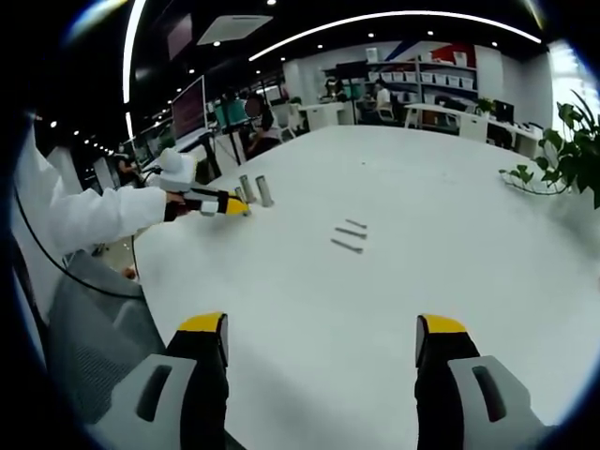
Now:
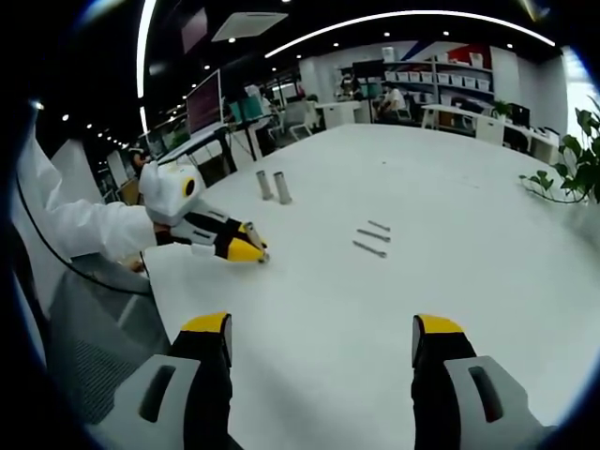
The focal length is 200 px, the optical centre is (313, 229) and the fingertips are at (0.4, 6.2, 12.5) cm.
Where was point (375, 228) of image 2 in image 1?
[352, 226]
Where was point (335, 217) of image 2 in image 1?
[314, 218]
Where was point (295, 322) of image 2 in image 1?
[279, 319]
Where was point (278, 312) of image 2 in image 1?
[263, 311]
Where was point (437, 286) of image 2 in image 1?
[415, 281]
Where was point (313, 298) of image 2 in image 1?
[295, 296]
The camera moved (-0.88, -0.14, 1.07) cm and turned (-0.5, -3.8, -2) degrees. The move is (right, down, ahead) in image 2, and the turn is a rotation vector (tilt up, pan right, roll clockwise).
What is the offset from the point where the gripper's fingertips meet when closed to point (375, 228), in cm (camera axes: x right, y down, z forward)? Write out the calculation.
In image 1: (352, 226)
Lens distortion: small
Corrected for the turn = (352, 226) rotated by (0.5, 3.8, 2) degrees = (366, 226)
Parallax in x = 366 − 375 = -9 px, too small to triangulate
Depth by eye ≈ 29.1 cm
Right of the camera ≈ 9.4 cm
Down from the camera ≈ -0.2 cm
From the fingertips = (right, down, depth) − fingertips = (9.4, -0.2, 29.1) − (0.4, 6.2, 12.5) = (9.0, -6.4, 16.6) cm
Between the fingers? no
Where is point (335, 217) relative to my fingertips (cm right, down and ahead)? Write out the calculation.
In image 1: (314, 218)
Lens distortion: small
Corrected for the turn = (314, 218) rotated by (0.5, 3.8, 2) degrees = (328, 216)
Parallax in x = 328 − 335 = -7 px, too small to triangulate
Depth by eye ≈ 33.2 cm
Right of the camera = (x − centre x) × depth ÷ focal length = (335 − 313) × 33.2 ÷ 200 = 3.7 cm
Down from the camera = (y − centre y) × depth ÷ focal length = (217 − 229) × 33.2 ÷ 200 = -2.0 cm
From the fingertips = (right, down, depth) − fingertips = (3.7, -2.0, 33.2) − (0.4, 6.2, 12.5) = (3.3, -8.2, 20.7) cm
Between the fingers? no
